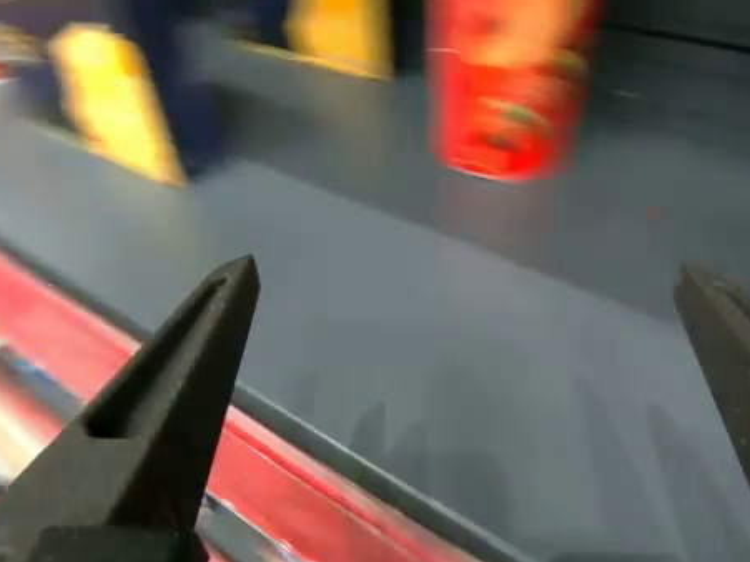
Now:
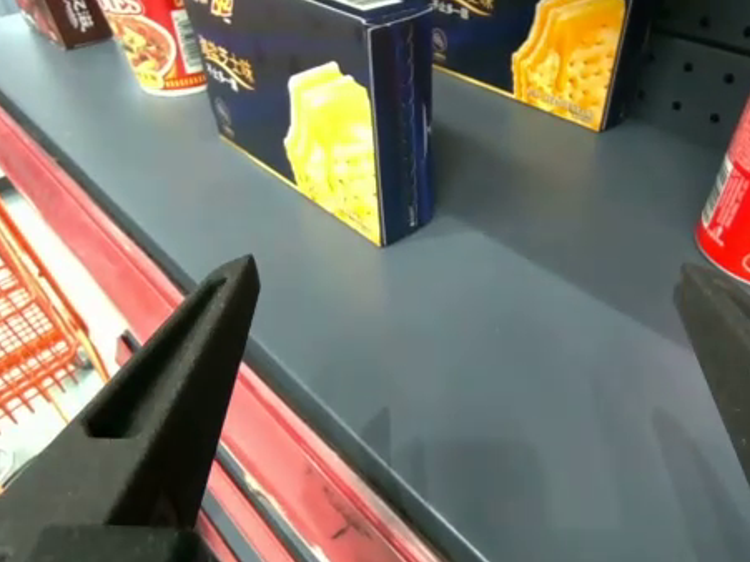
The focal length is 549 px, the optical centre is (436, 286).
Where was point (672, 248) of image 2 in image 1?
[421, 162]
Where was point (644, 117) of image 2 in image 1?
[417, 68]
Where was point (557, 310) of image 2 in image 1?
[319, 219]
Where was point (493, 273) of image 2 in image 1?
[267, 200]
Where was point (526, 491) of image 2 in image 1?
[277, 347]
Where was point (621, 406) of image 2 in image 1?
[362, 278]
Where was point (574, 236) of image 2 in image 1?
[341, 164]
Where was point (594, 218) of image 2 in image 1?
[360, 148]
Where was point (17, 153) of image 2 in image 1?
out of view
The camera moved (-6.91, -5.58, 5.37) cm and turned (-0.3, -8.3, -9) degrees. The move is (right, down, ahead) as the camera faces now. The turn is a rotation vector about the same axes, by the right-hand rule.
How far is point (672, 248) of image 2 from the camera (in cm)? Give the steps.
Same point in image 1: (421, 162)
Lens distortion: small
With the camera's turn undone = (421, 162) rotated by (0.3, 8.3, 9) degrees = (521, 163)
Parallax in x = 521 - 672 = -151 px
Pixels from centre = 521 - 436 = 85 px
Depth = (focal length · move right - pixels from centre · move ahead) / parallax = (549 · (-6.91) - 85 · 5.37) / (-151) = (-3793.59 - 456.45) / (-151) = -4250.04 / (-151) = 28.1 cm
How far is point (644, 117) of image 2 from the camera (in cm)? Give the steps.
Same point in image 1: (417, 68)
Lens distortion: small
With the camera's turn undone = (417, 68) rotated by (0.3, 8.3, 9) degrees = (532, 68)
Parallax in x = 532 - 644 = -112 px
Pixels from centre = 532 - 436 = 96 px
Depth = (focal length · move right - pixels from centre · move ahead) / parallax = (549 · (-6.91) - 96 · 5.37) / (-112) = (-3793.59 - 515.52) / (-112) = -4309.11 / (-112) = 38.5 cm
